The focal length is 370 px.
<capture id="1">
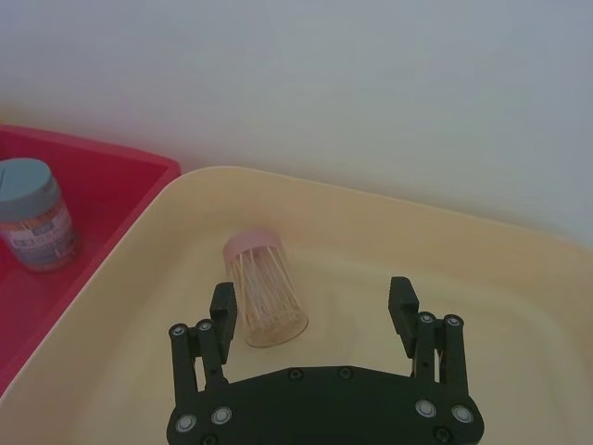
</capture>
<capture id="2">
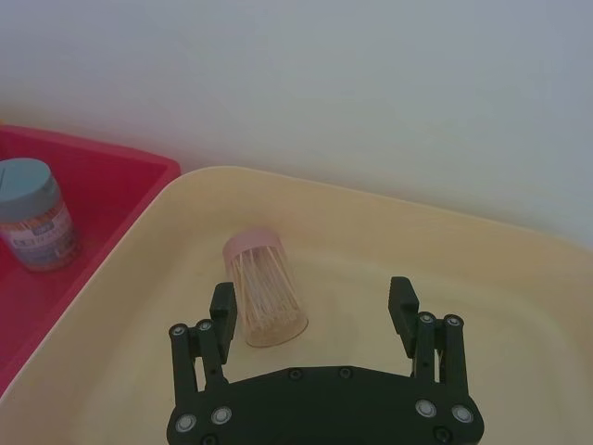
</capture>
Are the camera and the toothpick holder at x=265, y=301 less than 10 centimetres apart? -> nope
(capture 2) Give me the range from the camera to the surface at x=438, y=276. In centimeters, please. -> ~33.3 centimetres
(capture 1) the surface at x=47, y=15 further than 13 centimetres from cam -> yep
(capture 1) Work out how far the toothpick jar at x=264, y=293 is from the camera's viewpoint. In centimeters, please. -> ~26.0 centimetres
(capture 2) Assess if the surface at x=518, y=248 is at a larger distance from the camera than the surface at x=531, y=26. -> yep
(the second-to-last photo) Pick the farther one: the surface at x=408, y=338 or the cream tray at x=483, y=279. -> the cream tray at x=483, y=279
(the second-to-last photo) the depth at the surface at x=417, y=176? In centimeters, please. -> ~31.6 centimetres
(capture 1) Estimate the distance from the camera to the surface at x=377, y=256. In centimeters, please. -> ~33.3 centimetres
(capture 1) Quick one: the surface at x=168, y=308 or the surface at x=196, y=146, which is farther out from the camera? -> the surface at x=196, y=146
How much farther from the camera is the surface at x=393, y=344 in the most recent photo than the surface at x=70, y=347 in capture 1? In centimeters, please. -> 9.1 centimetres
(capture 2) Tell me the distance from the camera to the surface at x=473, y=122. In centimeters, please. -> ~27.0 centimetres
